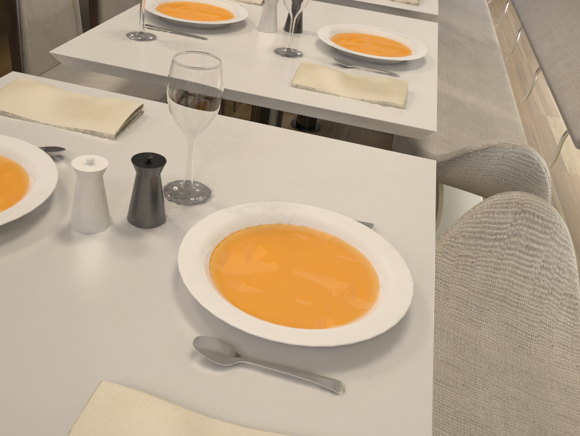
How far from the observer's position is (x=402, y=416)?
0.74 m

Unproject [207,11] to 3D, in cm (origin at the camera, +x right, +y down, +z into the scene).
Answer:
(-25, -63, 197)

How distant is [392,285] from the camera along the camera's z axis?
888mm

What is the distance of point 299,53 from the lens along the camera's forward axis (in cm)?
178

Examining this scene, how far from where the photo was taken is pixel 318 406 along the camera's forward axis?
2.39ft

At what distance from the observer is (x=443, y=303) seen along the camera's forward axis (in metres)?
1.34

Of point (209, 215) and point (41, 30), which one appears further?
point (41, 30)

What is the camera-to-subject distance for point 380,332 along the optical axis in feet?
2.62

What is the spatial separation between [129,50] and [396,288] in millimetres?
1060

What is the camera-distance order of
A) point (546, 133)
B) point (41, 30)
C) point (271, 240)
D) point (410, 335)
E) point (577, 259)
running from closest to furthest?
point (410, 335), point (271, 240), point (41, 30), point (577, 259), point (546, 133)

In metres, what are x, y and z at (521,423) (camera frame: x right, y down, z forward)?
(0.40, 0.36, 1.16)

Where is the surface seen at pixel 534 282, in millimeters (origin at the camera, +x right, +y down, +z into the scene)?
(508, 134, 1392)

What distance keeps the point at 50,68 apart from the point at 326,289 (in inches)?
68.9

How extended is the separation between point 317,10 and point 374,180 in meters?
1.21

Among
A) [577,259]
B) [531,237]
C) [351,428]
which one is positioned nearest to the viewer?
[351,428]

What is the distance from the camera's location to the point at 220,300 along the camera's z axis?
81 cm

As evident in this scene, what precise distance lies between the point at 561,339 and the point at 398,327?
661 mm

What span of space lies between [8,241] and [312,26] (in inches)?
55.0

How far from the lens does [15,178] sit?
3.27 ft

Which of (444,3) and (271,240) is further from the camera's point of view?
(444,3)

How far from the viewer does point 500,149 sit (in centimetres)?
166

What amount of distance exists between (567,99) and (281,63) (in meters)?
1.03

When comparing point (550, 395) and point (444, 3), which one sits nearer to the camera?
point (550, 395)
